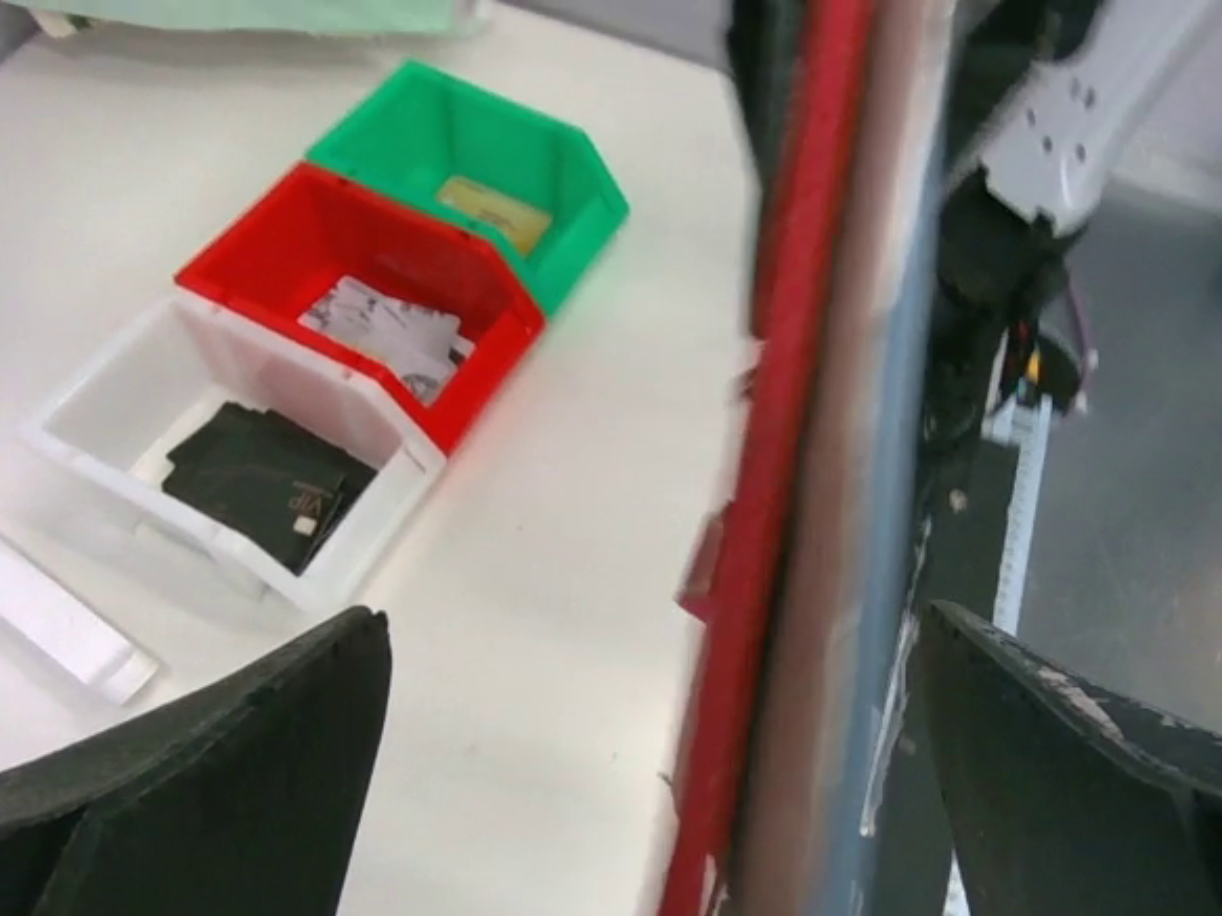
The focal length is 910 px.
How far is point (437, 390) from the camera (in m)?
0.573
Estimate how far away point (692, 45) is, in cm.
80.1
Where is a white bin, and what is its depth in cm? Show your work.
Pixel: (193, 357)
Endpoints: (103, 349), (389, 544)
Span in the image = sqrt((389 - 103)^2 + (544 - 349)^2) = 346 px
Physical span: about 18.6 cm
Depth = focal length * physical span / span in the image = 910 * 18.6 / 346 = 48.9 cm
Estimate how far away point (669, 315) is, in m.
0.641
